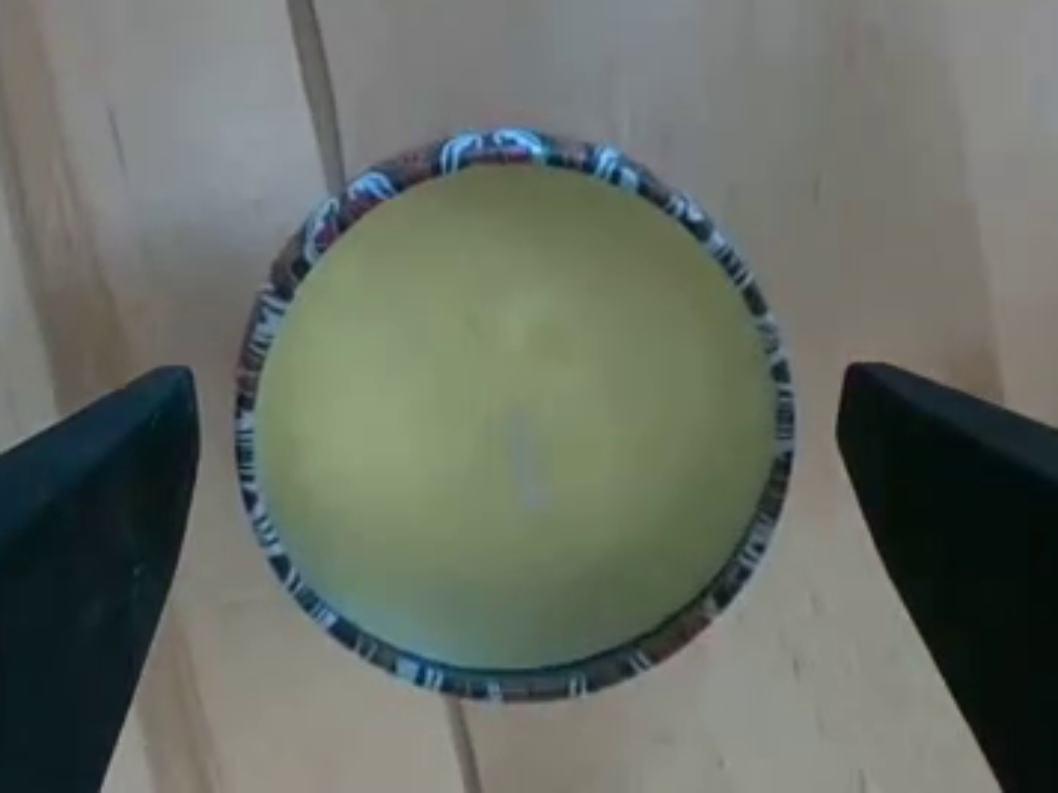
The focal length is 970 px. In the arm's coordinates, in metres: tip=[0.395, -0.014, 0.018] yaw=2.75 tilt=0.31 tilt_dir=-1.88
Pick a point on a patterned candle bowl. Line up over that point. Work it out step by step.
Patterned candle bowl: at (515, 411)
Where the gripper would land: (544, 417)
Error right in the picture ~ -0.004 m
Error up in the picture ~ 0.001 m
Picture right, in the arm's axes = (cos(yaw), sin(yaw)) = (cos(2.75), sin(2.75)) = (-0.924, 0.382)
Picture up, in the arm's axes = (-sin(yaw), cos(yaw)) = (-0.382, -0.924)
Move = error right * picture right + error up * picture up = -0.004 * (-0.924, 0.382) + 0.001 * (-0.382, -0.924) = (0.003, -0.002) m
New position = tip + move = (0.395, -0.014) + (0.003, -0.002) = (0.398, -0.016) m
Distance to move = sqrt(0.003**2 + (-0.002)**2) = 0.004 m
Lined up before the move (within 0.02 m)? 0.004 < 0.02, so yes
